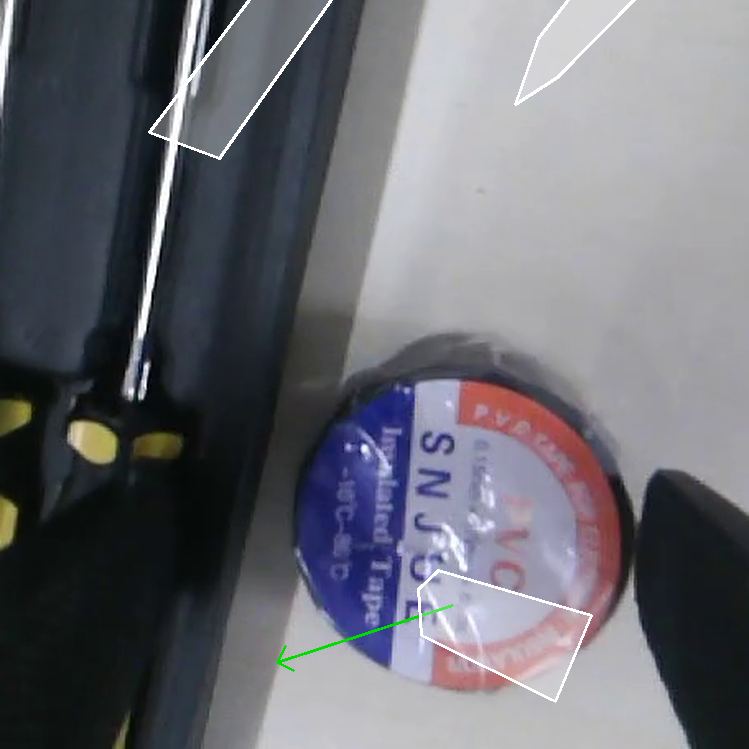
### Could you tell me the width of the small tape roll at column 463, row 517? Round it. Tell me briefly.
Maybe 5 cm.

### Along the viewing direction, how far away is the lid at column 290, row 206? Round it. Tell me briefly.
Somewhere near 11 cm.

